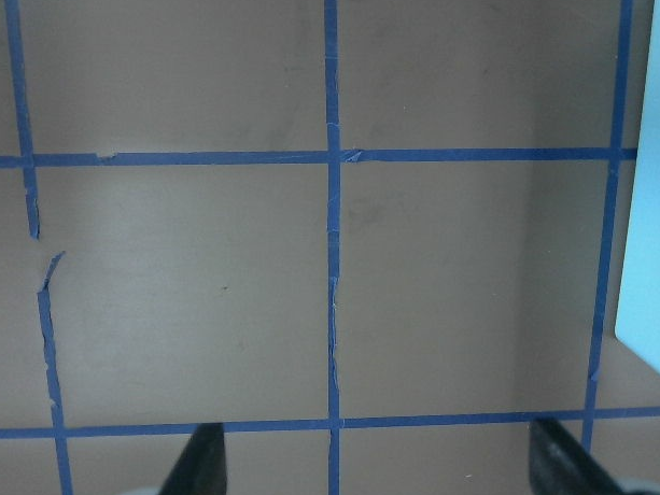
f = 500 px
Pixel 499,327 has a depth from the camera of forty-five centimetres.
The scene depth at pixel 75,479 is forty-six centimetres.
Along the camera's viewing axis, pixel 389,136 is forty-one centimetres out.
